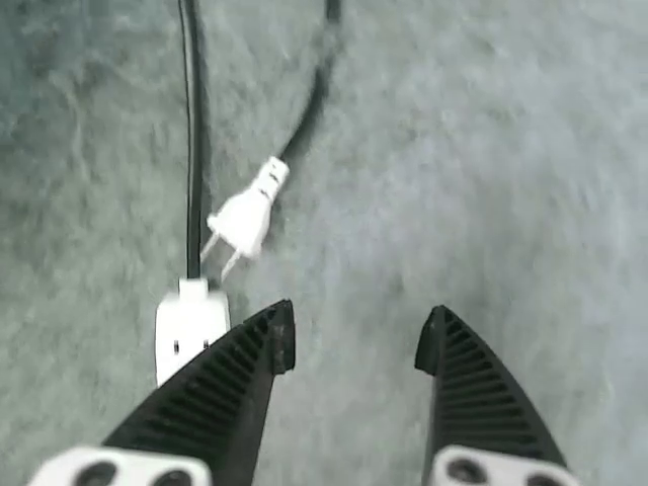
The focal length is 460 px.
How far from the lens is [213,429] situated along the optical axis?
0.09 meters

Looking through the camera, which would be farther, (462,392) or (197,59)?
(197,59)

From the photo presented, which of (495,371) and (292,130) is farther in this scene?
(292,130)

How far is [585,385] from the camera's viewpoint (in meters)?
0.25

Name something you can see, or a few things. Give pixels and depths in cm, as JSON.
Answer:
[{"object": "plug", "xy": [241, 222], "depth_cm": 18.8}, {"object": "socket", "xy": [189, 322], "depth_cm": 18.7}]

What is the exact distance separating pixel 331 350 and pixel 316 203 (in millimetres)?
73

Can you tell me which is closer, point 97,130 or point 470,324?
point 97,130

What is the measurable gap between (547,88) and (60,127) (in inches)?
7.95

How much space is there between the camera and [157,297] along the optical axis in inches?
7.84

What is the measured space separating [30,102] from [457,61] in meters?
0.17

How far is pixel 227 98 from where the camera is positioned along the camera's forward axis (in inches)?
7.16

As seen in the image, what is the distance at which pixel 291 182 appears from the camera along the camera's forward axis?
7.68 inches

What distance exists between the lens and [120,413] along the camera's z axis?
212 mm

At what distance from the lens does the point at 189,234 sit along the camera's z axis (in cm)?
19.2

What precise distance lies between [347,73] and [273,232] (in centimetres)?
7.3

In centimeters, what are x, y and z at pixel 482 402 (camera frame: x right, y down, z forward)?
(3.1, 3.3, 9.5)

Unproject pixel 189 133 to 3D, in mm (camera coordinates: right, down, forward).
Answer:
(-57, -44, 182)

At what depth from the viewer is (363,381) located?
0.23 meters
